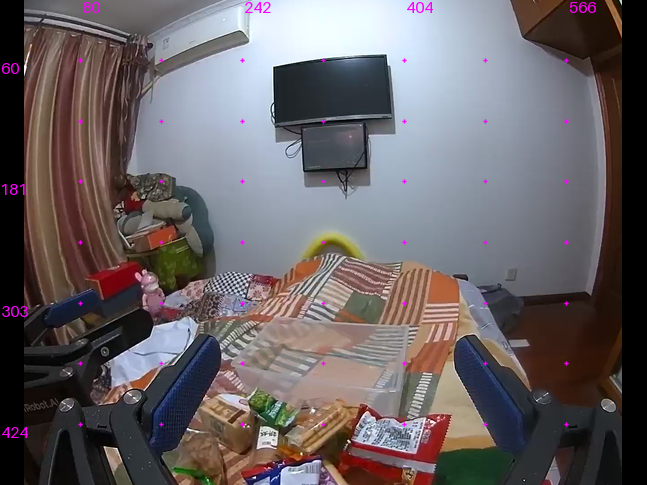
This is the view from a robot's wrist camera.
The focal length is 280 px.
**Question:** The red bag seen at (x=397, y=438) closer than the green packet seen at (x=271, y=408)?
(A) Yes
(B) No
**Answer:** (A) Yes

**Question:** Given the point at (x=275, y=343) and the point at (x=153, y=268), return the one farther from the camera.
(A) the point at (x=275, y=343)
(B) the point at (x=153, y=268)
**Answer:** (B) the point at (x=153, y=268)

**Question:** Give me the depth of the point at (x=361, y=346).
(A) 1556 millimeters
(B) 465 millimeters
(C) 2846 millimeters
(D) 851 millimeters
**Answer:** (B) 465 millimeters

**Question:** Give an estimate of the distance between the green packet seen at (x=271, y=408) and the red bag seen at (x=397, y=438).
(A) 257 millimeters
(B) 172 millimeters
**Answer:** (B) 172 millimeters

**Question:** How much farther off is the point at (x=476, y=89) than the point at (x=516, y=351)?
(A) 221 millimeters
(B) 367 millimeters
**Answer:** (A) 221 millimeters

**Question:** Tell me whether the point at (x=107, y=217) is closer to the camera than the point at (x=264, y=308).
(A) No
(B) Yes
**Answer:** (A) No

